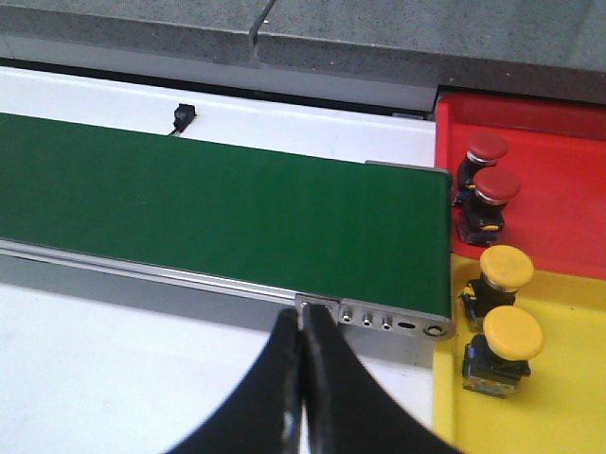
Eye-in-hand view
Give me the depth of the point at (x=258, y=396).
A. 5.2 centimetres
B. 7.5 centimetres
C. 3.6 centimetres
B
How far from the camera would you say the point at (x=351, y=401) is?
A. 7.3 centimetres
B. 4.0 centimetres
A
Tell me the distance from the viewpoint to the point at (x=143, y=254).
A. 116.4 centimetres
B. 64.8 centimetres
C. 36.1 centimetres
C
i need the depth for the point at (x=415, y=402)
A. 12.2 centimetres
B. 59.2 centimetres
C. 35.0 centimetres
D. 20.7 centimetres
C
Along the viewing direction, how far away is the point at (x=511, y=381)?
A. 20.9 centimetres
B. 51.4 centimetres
C. 32.7 centimetres
D. 13.3 centimetres
C
